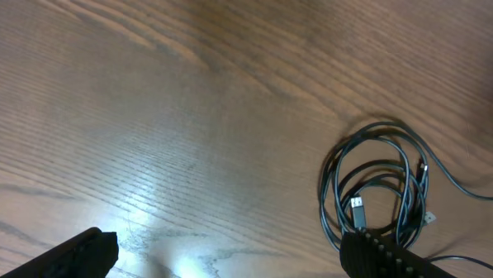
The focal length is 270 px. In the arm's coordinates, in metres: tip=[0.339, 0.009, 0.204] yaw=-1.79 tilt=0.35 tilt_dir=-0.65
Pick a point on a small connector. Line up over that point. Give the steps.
Small connector: at (357, 209)
Going straight down, the gripper lands at: (201, 152)
Offset right in the image ≈ 0.190 m
Offset up in the image ≈ -0.071 m
Image right, in the arm's axes = (cos(yaw), sin(yaw)) = (cos(-1.79), sin(-1.79)) = (-0.217, -0.976)
Image up, in the arm's axes = (-sin(yaw), cos(yaw)) = (0.976, -0.217)
Move = offset right × image right + offset up × image up = 0.190 × (-0.217, -0.976) + (-0.071) × (0.976, -0.217) = (-0.111, -0.170) m
New position = tip + move = (0.339, 0.009) + (-0.111, -0.170) = (0.228, -0.161) m
Distance to move = √((-0.111)² + (-0.170)²) = 0.203 m
Lined up to begin with (within 0.02 m)? 0.203 ≥ 0.02, so no
